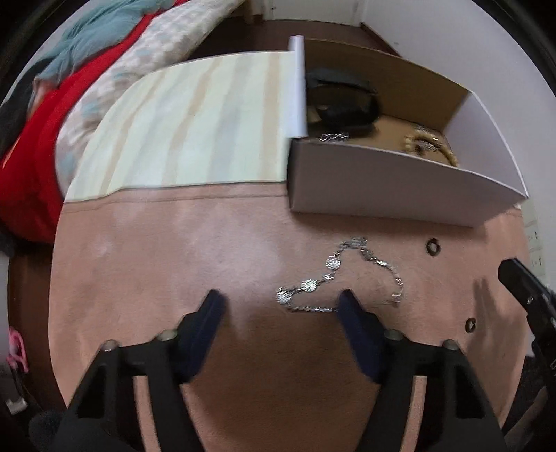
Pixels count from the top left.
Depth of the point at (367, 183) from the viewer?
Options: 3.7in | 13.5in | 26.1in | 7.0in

3.7in

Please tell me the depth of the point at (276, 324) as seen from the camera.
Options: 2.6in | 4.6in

4.6in

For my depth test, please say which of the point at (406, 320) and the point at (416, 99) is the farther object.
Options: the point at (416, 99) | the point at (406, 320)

the point at (416, 99)

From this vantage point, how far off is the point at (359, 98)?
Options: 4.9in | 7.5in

4.9in

